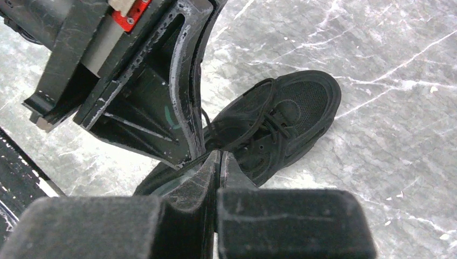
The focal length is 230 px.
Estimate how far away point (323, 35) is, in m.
0.316
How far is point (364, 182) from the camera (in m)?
0.309
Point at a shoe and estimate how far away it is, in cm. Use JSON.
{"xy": [270, 125], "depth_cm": 24.2}
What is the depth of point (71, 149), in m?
0.317
